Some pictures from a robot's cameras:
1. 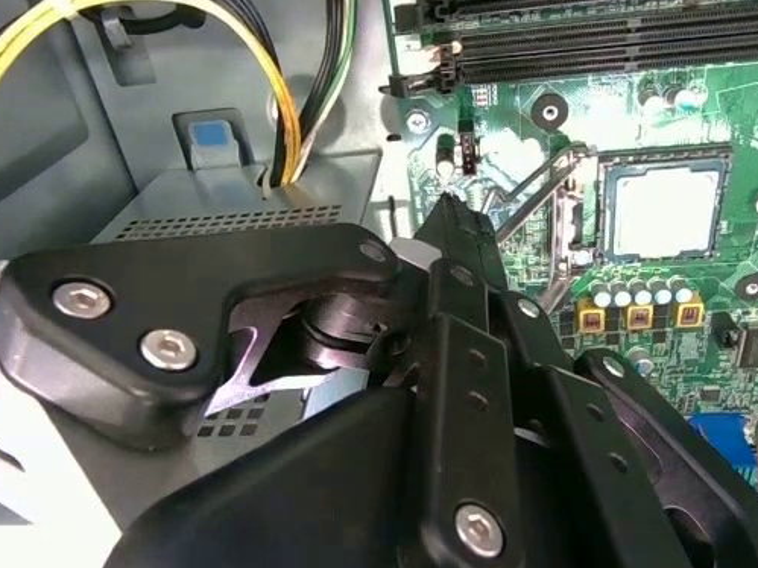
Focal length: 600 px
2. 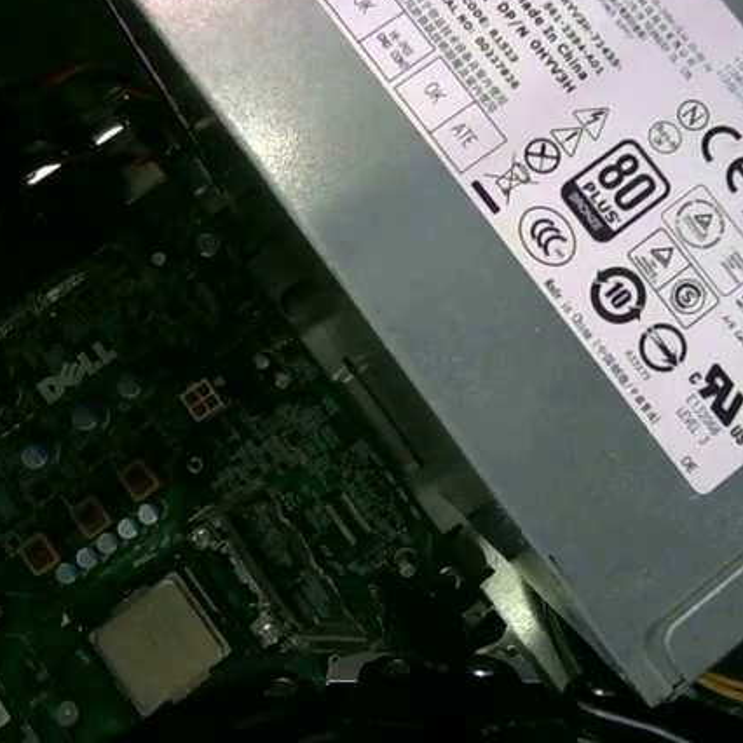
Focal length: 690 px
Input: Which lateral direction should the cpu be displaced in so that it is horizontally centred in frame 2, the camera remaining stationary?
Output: right
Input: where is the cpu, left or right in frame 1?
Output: right
